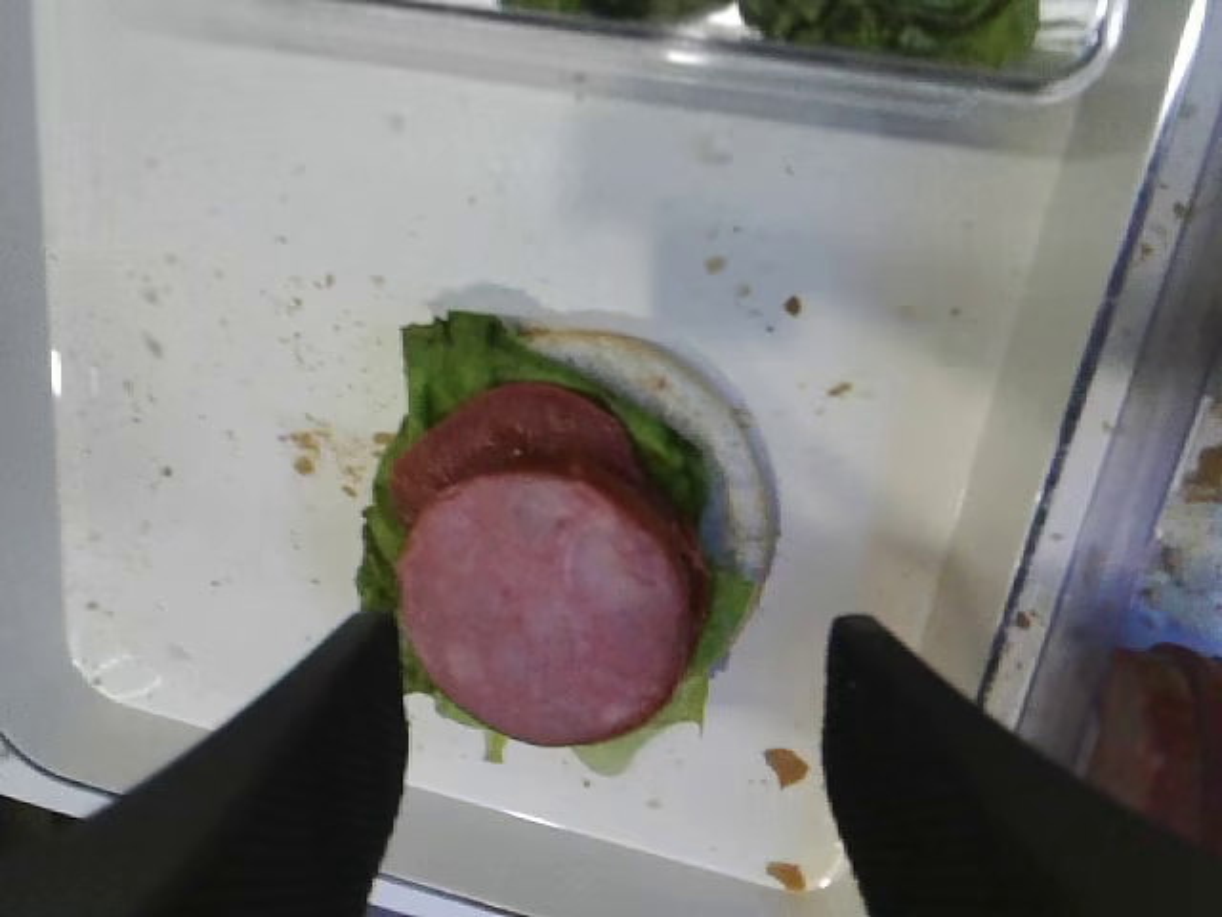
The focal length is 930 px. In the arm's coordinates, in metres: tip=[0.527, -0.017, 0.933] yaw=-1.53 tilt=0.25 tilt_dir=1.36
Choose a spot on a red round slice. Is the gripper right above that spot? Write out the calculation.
Red round slice: at (548, 616)
Going straight down, the gripper lands at: (714, 453)
Gap right in the picture ~ -0.028 m
Gap up in the picture ~ -0.027 m
Picture right, in the arm's axes = (cos(yaw), sin(yaw)) = (cos(-1.53), sin(-1.53)) = (0.041, -0.999)
Picture up, in the arm's axes = (-sin(yaw), cos(yaw)) = (0.999, 0.041)
Move = gap right * picture right + gap up * picture up = -0.028 * (0.041, -0.999) + (-0.027) * (0.999, 0.041) = (-0.028, 0.027) m
New position = tip + move = (0.527, -0.017) + (-0.028, 0.027) = (0.499, 0.010) m
Distance to move = sqrt((-0.028)**2 + 0.027**2) = 0.039 m
Lined up (within 0.02 m)? 0.039 >= 0.02, so no
